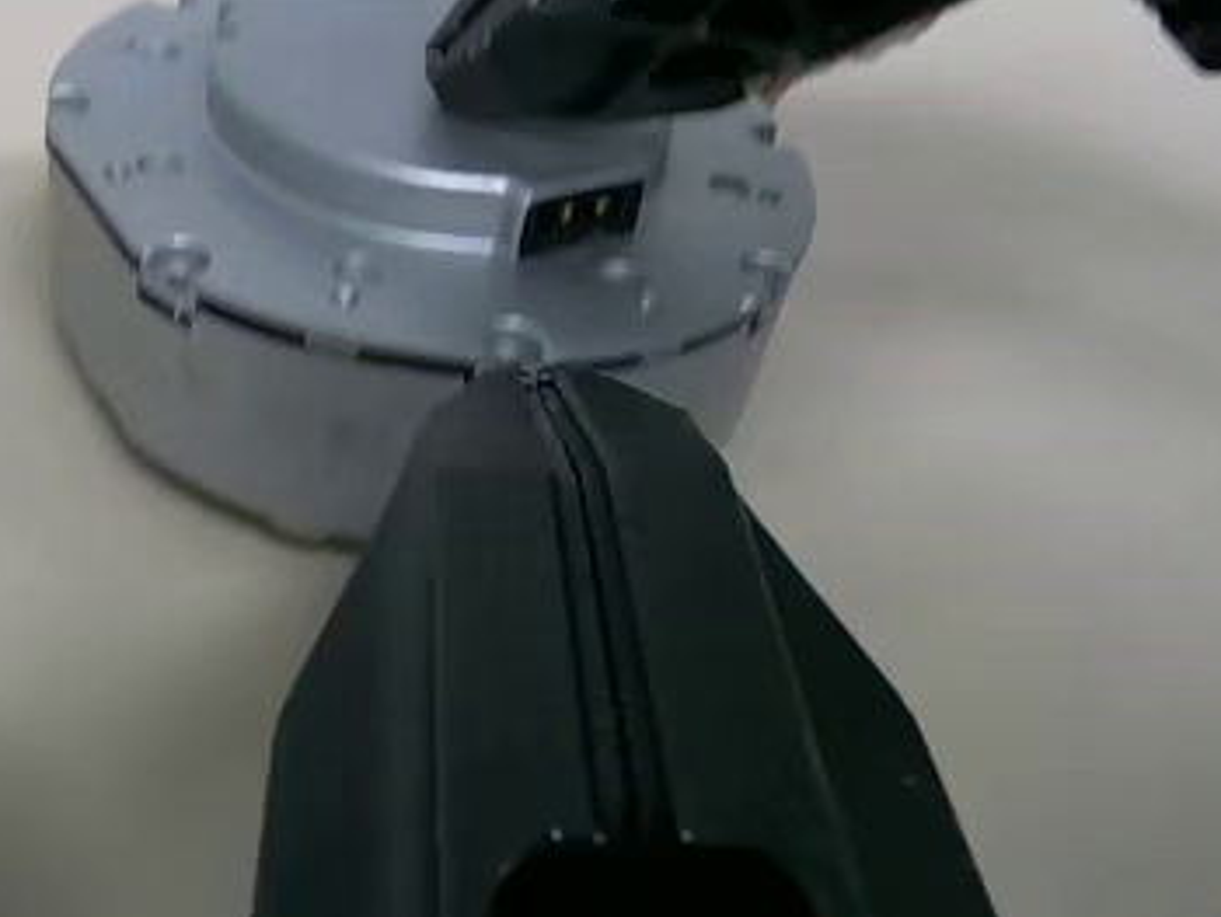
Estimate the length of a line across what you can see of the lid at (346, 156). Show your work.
Actual size ≈ 8.5 cm
Edge pixels: (50, 116), (810, 221)
Size in the image = √((810 − 50)² + (221 − 116)²) = 767 px
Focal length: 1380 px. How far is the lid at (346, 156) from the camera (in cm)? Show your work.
Distance from the camera = focal length × actual size ÷ size in the image = 1380 × 8.5 ÷ 767 = 15.3 cm
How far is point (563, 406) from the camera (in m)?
0.08
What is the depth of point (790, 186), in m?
0.16
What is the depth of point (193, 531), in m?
0.15
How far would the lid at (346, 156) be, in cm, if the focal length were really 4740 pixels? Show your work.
Distance from the camera = focal length × actual size ÷ size in the image = 4740 × 8.5 ÷ 767 = 52.5 cm
